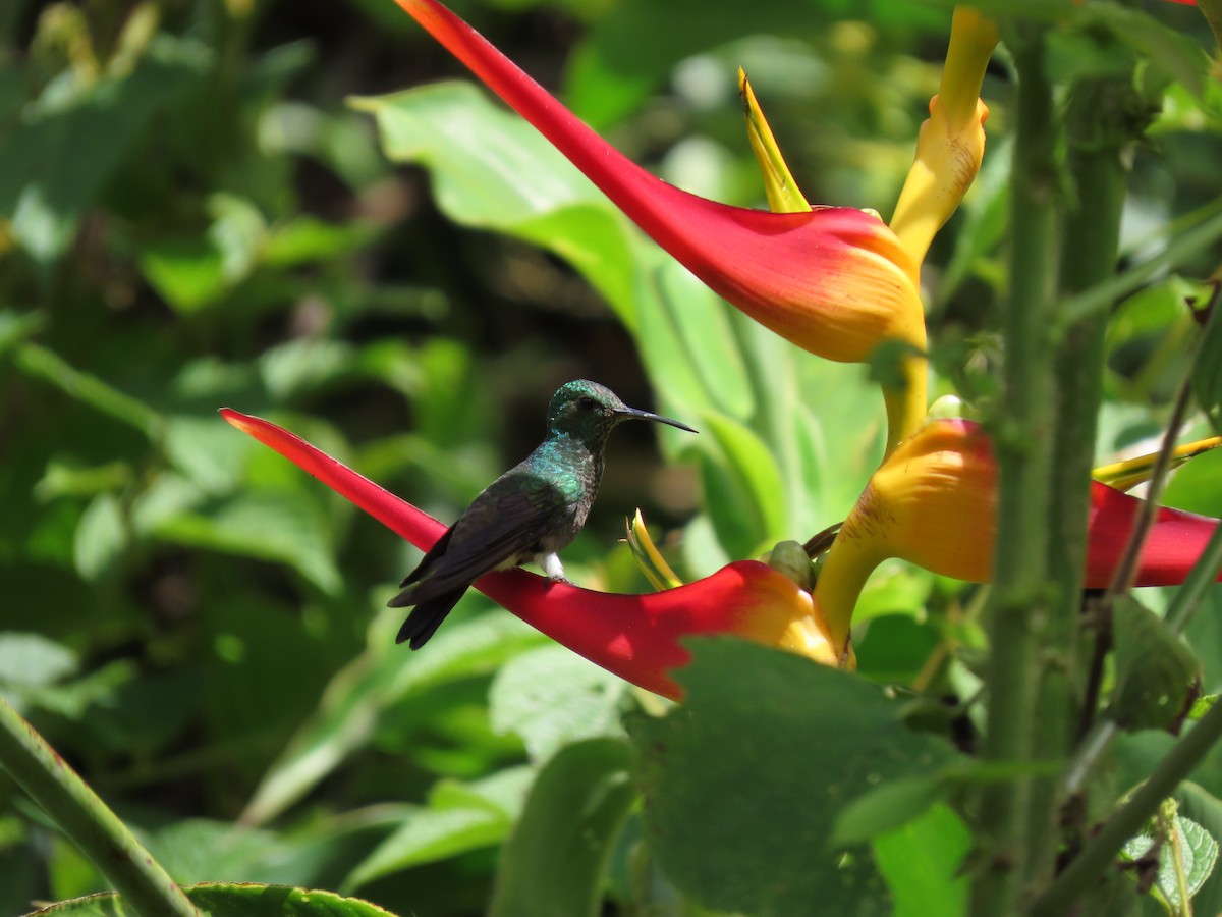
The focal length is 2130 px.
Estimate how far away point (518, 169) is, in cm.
79.6
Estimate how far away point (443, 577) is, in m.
0.496
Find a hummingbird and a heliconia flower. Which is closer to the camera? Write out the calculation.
Hummingbird: at (520, 508), depth ≈ 54.0 cm
Heliconia flower: at (598, 613), depth ≈ 46.6 cm
Depths: 46.6 < 54.0
Closer to the camera: heliconia flower
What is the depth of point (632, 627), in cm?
45.8
